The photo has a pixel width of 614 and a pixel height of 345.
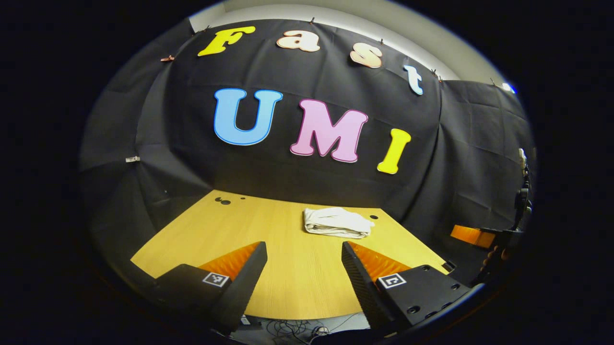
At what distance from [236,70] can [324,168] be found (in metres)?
0.758

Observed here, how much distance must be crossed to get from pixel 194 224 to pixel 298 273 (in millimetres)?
493

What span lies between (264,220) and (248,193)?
0.242 m

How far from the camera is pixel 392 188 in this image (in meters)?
0.878

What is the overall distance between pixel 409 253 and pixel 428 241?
0.596 metres

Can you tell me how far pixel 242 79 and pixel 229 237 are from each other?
81.1 cm

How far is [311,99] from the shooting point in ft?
2.108

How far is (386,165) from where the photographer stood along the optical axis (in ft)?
2.663

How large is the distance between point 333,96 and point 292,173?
489 millimetres

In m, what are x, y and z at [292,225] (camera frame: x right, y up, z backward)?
(-0.063, -0.265, -0.668)

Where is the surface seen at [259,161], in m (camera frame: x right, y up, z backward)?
(-0.237, 0.079, -0.738)

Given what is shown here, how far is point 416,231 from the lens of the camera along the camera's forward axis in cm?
90.7

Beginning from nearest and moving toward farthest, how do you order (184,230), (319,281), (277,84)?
(319,281) → (184,230) → (277,84)

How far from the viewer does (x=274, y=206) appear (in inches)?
32.11

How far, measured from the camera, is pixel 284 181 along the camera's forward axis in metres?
0.803

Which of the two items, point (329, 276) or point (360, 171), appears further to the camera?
point (360, 171)

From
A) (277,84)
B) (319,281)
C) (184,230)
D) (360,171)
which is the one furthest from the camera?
(360,171)

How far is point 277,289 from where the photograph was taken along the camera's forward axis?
31.1 centimetres

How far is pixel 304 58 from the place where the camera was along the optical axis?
0.554m

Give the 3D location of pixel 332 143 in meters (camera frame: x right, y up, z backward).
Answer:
(0.125, 0.176, -0.728)

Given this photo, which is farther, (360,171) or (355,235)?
(360,171)

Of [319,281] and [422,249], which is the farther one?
[422,249]

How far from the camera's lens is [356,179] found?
827 mm
